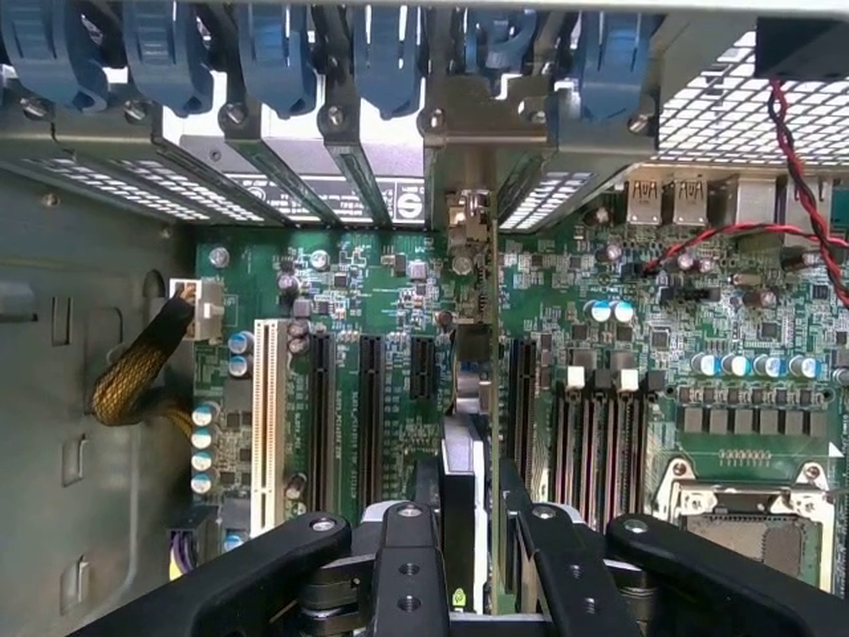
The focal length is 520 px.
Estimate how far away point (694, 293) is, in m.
0.207
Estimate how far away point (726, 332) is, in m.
0.214
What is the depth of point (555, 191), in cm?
13.8
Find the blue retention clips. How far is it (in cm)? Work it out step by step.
Position in the image: (386, 53)
Endpoints: (355, 63), (417, 60)
Size in pixels = √((417 − 355)² + (63 − 60)²) = 62 px
Real size ≈ 1.1 cm
Depth = focal length × real size ÷ size in pixels = 520 × 1.1 ÷ 62 = 9.2 cm
